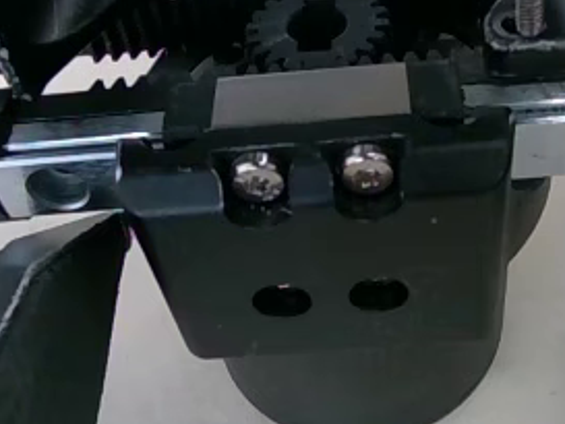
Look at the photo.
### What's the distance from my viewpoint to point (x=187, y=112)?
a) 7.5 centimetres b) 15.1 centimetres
a

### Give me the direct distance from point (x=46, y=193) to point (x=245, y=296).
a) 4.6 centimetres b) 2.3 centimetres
b

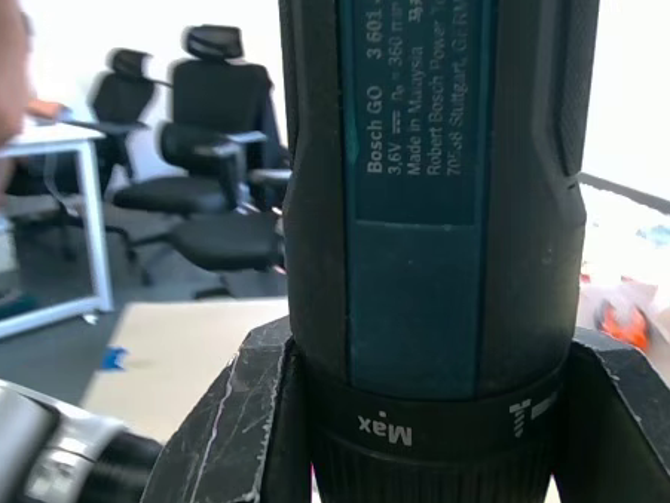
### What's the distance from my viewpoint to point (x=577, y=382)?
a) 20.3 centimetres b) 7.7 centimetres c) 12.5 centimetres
b

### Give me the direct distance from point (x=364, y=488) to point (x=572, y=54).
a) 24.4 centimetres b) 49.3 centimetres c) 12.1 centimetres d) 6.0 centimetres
d

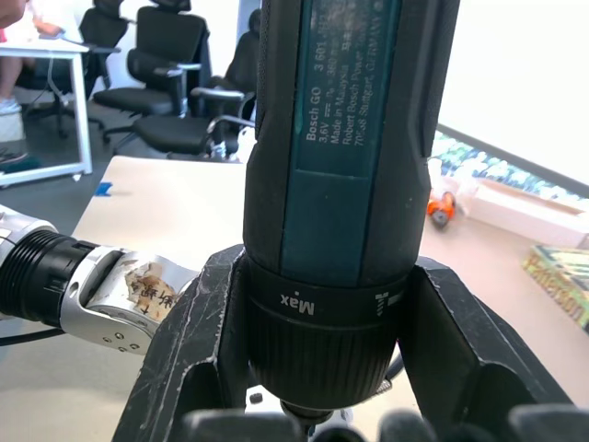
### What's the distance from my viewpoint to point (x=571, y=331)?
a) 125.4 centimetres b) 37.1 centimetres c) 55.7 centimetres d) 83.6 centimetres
b

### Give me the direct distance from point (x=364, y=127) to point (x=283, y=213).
2.1 centimetres

